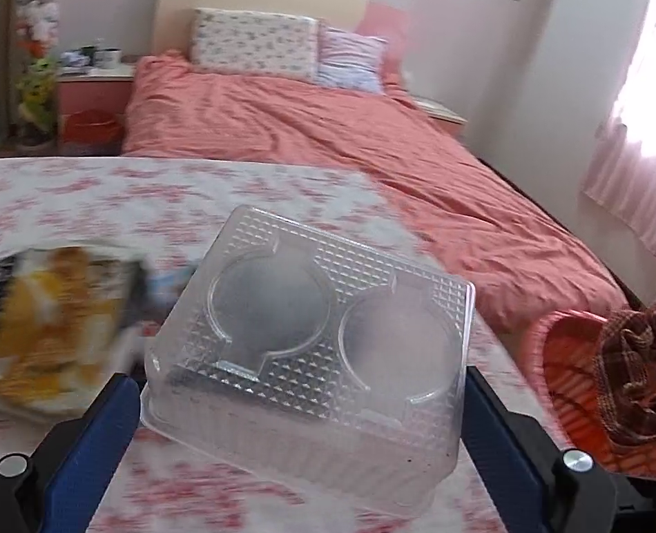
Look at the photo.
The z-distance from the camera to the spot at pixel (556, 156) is 267.4 centimetres.
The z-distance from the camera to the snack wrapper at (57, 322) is 20.5 centimetres.
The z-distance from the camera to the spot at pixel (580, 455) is 7.1 centimetres.
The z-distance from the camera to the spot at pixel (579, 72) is 239.3 centimetres.
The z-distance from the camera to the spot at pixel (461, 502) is 22.9 centimetres.
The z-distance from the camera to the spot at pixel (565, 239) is 130.9 centimetres.
